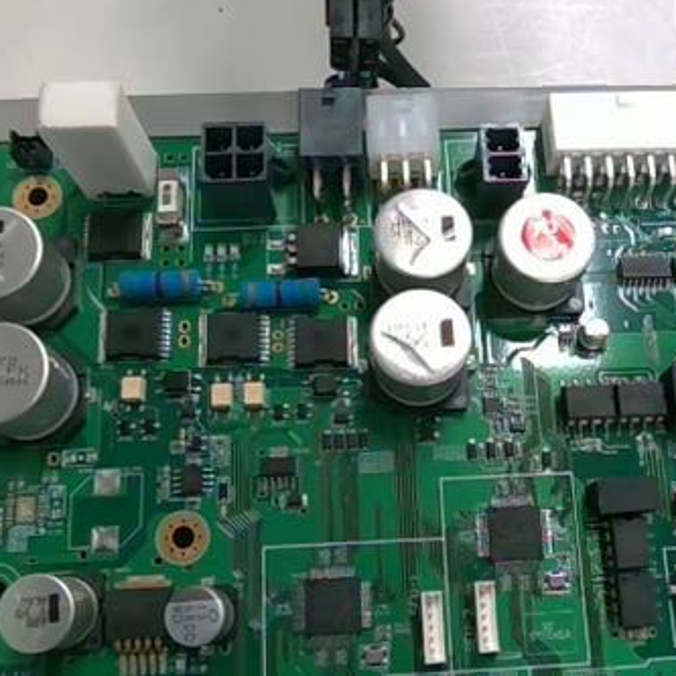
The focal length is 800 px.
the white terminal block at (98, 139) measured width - 2 cm
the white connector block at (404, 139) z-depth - 16 cm
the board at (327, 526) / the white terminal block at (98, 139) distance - 8 cm
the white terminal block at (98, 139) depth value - 14 cm
